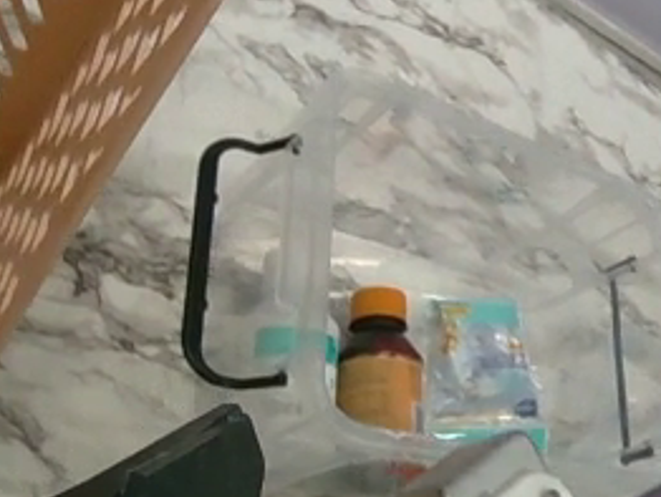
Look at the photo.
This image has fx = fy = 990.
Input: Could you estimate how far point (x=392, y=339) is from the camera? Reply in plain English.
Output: The range from the camera to point (x=392, y=339) is 49.4 cm.
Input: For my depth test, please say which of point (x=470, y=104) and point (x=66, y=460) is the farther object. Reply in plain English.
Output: Between point (x=470, y=104) and point (x=66, y=460), the greater distance from the camera belongs to point (x=470, y=104).
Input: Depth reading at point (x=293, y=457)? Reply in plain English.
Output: Point (x=293, y=457) has a depth from the camera of 45.9 cm.
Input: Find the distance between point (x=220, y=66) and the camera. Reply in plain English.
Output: Point (x=220, y=66) appears at a camera distance of 55.3 cm.
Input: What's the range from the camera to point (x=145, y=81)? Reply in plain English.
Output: The depth of point (x=145, y=81) is 24.7 cm.
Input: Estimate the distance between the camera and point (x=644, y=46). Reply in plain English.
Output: The picture puts point (x=644, y=46) at a depth of 77.8 cm.
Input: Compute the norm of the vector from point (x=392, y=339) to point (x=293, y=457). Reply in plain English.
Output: The vector from point (x=392, y=339) to point (x=293, y=457) has a length of 7.7 cm.
